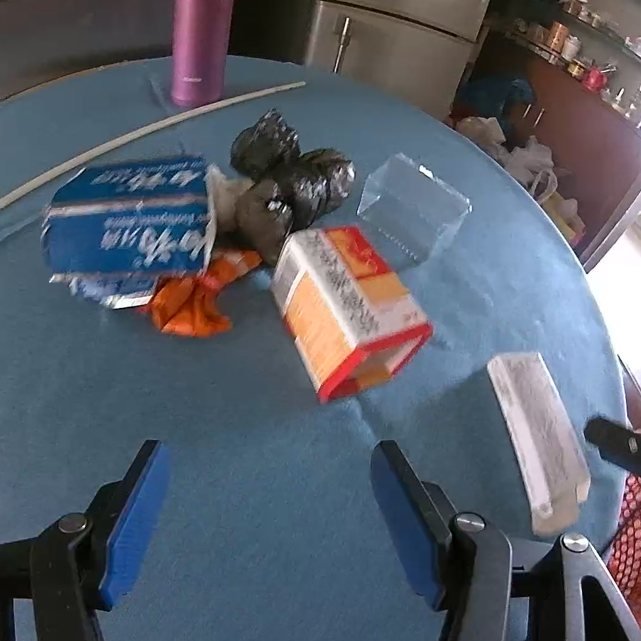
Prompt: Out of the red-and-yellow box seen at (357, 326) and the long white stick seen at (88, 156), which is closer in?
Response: The red-and-yellow box.

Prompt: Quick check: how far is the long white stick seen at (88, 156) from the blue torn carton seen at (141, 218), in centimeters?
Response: About 19.7 centimeters.

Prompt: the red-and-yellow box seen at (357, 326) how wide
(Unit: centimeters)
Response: About 6.7 centimeters.

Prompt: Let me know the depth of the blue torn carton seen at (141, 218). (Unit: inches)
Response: About 7.0 inches.

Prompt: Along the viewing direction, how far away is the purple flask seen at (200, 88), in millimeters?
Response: About 367 millimeters.

